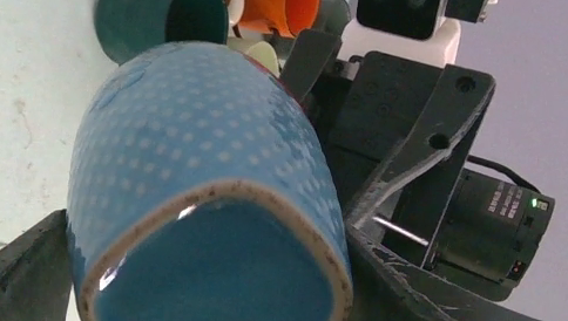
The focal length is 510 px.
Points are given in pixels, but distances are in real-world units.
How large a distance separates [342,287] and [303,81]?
0.475ft

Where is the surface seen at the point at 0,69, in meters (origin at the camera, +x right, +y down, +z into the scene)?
(-0.211, -0.068, 0.350)

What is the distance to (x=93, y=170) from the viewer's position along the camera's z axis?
11.0 cm

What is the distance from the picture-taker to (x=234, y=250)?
0.331 ft

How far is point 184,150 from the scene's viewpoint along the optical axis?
0.332ft

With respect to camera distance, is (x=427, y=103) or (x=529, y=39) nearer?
(x=427, y=103)

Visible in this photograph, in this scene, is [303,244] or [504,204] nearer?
[303,244]

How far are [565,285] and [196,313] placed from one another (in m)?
0.817

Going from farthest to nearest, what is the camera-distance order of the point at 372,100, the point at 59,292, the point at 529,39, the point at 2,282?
the point at 529,39
the point at 372,100
the point at 59,292
the point at 2,282

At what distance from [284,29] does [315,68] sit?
0.331 m

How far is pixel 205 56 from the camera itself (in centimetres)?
13.4

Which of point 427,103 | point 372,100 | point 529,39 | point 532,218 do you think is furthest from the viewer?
point 529,39

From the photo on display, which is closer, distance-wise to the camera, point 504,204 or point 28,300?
point 28,300

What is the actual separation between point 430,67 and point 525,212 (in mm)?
102

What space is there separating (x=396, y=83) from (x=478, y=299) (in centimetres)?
16.9

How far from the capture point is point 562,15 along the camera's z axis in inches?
32.04

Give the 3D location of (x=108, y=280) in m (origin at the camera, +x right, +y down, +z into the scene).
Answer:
(-0.035, 0.024, 0.098)

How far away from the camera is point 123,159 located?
0.105 meters

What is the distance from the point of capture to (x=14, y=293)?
89 millimetres

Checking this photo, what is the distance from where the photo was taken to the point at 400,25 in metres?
0.263

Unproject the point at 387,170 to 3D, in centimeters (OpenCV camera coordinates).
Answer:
(3.8, 0.4, 19.4)

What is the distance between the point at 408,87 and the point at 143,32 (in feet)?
0.764

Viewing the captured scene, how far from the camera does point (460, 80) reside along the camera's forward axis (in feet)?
0.739
